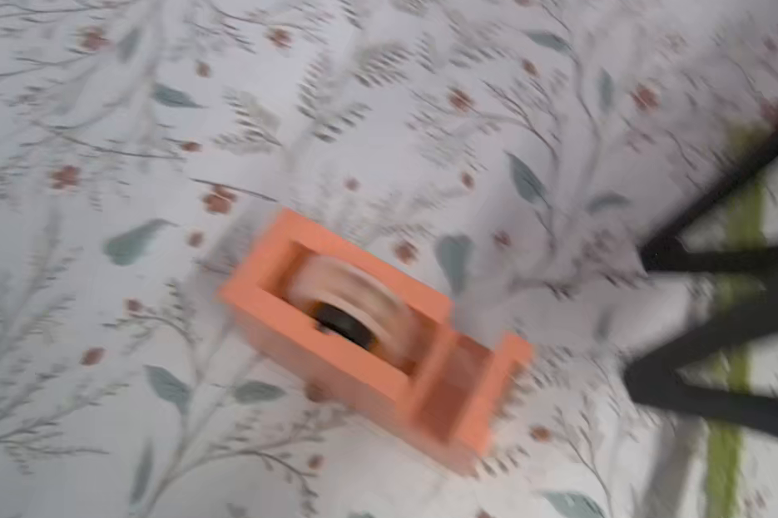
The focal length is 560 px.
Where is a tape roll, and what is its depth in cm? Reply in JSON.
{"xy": [328, 290], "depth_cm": 19.1}
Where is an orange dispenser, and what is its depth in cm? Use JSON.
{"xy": [384, 352], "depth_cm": 20.0}
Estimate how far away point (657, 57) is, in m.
0.322
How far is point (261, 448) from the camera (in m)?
0.238
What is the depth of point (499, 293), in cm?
26.6
